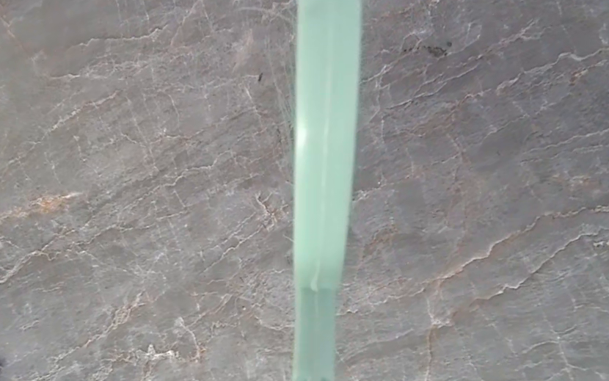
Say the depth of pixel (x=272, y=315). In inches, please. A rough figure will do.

11

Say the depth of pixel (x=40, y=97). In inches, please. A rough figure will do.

14

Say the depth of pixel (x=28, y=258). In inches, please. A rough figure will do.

13

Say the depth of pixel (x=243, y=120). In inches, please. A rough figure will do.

13

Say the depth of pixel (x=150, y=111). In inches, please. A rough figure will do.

13

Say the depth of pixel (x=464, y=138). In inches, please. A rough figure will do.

11

